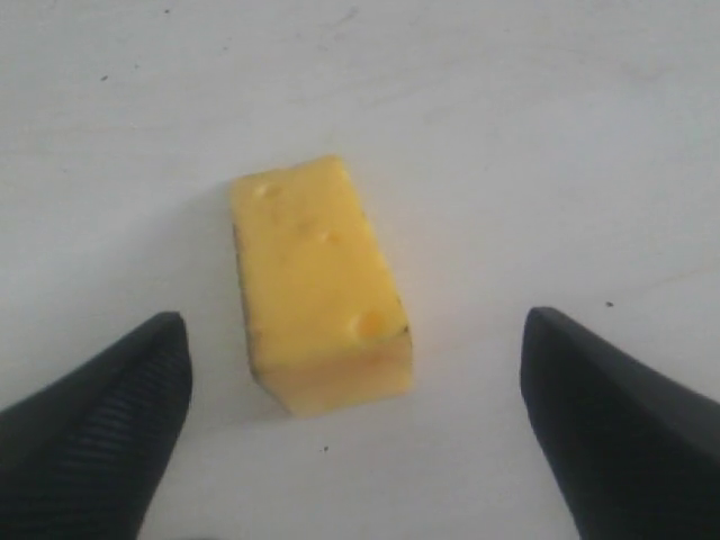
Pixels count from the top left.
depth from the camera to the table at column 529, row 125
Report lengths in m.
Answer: 0.167 m
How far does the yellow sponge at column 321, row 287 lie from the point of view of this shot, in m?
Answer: 0.121 m
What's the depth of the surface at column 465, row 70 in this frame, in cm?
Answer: 17.1 cm
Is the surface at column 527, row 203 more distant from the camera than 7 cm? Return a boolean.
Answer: true
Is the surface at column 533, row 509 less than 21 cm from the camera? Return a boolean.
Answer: true
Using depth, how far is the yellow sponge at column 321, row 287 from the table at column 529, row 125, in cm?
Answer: 8.8 cm
